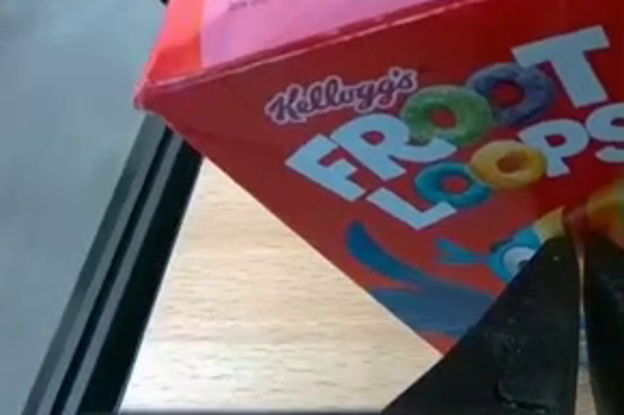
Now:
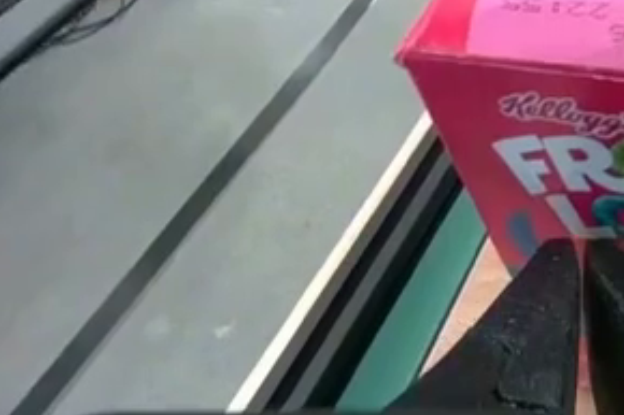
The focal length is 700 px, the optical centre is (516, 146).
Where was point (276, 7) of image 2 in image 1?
[124, 14]
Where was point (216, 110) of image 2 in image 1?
[96, 134]
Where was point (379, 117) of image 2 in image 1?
hidden
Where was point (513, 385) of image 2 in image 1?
on the gripper
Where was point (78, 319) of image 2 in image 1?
[26, 372]
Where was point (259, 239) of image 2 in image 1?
hidden
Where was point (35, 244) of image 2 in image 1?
out of view
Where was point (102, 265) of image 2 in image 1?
[32, 315]
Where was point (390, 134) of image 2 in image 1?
hidden
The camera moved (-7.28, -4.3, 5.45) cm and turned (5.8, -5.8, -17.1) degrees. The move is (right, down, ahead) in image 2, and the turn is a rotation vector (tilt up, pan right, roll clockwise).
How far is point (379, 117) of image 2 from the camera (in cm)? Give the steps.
Same point in image 1: hidden, so can't triangulate
Depth ≈ 163.2 cm
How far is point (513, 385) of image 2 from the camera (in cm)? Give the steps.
Same point in image 1: it moves with the camera, so can't triangulate
Depth ≈ 6.2 cm
